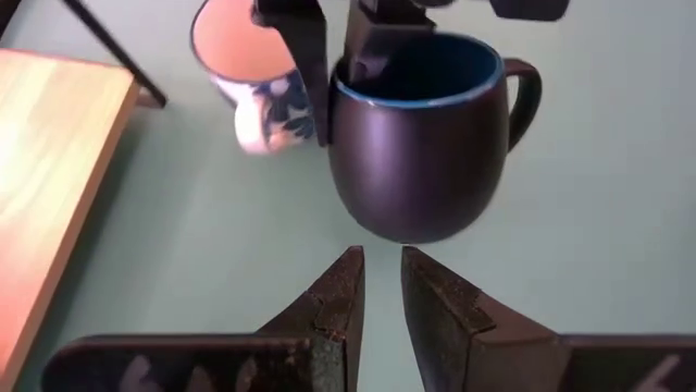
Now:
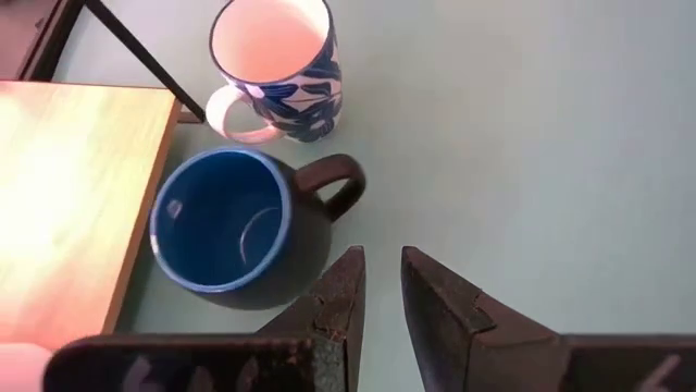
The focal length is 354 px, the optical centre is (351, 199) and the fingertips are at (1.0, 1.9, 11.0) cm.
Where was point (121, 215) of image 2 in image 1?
[62, 196]
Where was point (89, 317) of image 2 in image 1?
[13, 305]
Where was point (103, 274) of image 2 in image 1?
[35, 260]
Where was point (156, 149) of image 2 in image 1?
[107, 131]
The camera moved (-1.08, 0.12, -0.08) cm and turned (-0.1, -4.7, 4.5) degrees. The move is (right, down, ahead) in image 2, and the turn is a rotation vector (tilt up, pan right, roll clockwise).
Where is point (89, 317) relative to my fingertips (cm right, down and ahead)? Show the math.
In image 1: (13, 305)
Lens distortion: small
With the camera's turn undone = (13, 305) rotated by (0.1, 4.7, -4.5) degrees = (73, 320)
Shift in x = 73 - 89 = -16 px
Pixels from centre = 73 - 351 = -278 px
Depth = (focal length × move right - pixels from centre × move ahead) / shift = (354 × (-1.08) - (-278) × (-0.08)) / (-16) = (-382.32 - 22.24) / (-16) = -404.56 / (-16) = 25.3 cm
Right of the camera ≈ -19.0 cm
Down from the camera ≈ 8.5 cm
Offset = (right, down, depth) - fingertips = (-19.0, 8.5, 25.3) - (1.0, 1.9, 11.0) = (-20.0, 6.6, 14.3) cm
Would closing now pinch that exact spot? no
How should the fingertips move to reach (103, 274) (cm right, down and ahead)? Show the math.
In image 1: (35, 260)
Lens distortion: small, but the point shifts too little to triangulate reliably
Estimated depth ≈ 26.7 cm
Right of the camera ≈ -18.9 cm
Down from the camera ≈ 5.8 cm
Offset = (right, down, depth) - fingertips = (-18.9, 5.8, 26.7) - (1.0, 1.9, 11.0) = (-19.9, 3.9, 15.7) cm
Would closing now pinch that exact spot? no
